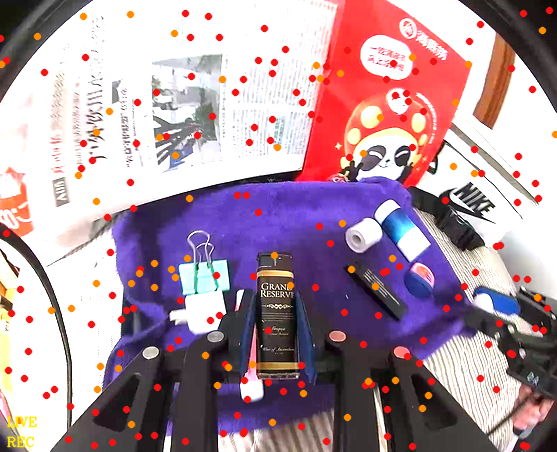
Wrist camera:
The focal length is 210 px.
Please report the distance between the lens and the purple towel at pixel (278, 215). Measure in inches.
I'd estimate 9.1 in.
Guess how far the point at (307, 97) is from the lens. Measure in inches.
That's 6.8 in.
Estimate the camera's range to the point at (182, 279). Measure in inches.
Its depth is about 6.5 in.
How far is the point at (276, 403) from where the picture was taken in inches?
The depth is 4.9 in.
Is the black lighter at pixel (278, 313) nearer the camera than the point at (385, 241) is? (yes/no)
yes
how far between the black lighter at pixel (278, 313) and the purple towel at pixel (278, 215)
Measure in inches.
It's about 5.4 in.
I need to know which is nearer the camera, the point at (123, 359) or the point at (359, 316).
It looks like the point at (123, 359) is nearer.
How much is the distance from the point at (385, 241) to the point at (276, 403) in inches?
roughly 8.4 in
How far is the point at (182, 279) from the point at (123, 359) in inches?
Roughly 3.3 in.
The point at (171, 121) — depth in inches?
It's about 5.7 in away.
